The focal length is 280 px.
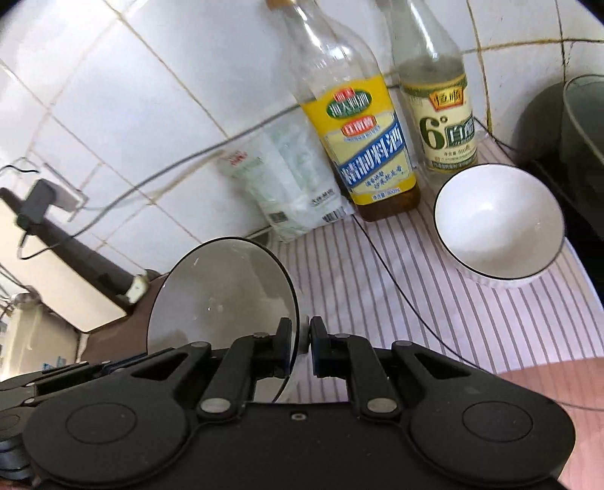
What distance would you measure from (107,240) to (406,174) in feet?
1.517

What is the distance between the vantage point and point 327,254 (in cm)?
32.3

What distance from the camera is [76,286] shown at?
0.407 meters

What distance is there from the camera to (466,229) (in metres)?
0.231

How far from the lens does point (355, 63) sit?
17.8cm

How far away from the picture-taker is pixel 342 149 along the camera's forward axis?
0.774 ft

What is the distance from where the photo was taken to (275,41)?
0.201 m

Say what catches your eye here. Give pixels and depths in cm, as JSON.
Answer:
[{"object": "white bowl", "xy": [498, 222], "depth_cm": 21.8}, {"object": "tiled wall", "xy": [132, 94], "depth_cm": 22.1}, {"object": "striped cloth", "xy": [472, 324], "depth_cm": 20.7}, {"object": "plate", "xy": [223, 298], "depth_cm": 18.1}]

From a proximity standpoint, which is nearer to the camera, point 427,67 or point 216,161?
point 427,67

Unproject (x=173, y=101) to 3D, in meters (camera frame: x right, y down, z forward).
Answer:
(-0.132, -0.167, 0.240)

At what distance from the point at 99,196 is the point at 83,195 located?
2.9 centimetres

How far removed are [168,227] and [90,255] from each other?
20.2 centimetres

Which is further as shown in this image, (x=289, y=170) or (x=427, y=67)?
(x=289, y=170)

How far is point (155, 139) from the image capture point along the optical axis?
10.75 inches

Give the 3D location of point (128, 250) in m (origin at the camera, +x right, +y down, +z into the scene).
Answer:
(-0.300, -0.016, 0.427)

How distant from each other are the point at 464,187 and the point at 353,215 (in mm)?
144

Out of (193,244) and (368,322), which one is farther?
(193,244)

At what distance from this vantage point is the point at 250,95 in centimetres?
24.8
